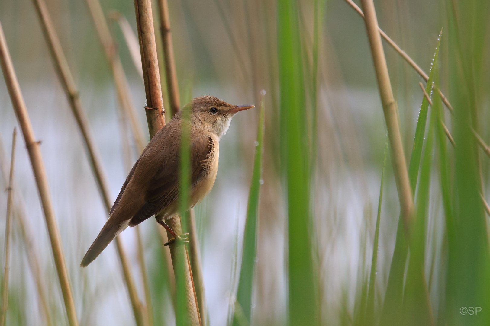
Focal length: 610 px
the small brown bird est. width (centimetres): 4.0
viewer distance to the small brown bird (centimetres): 32.5
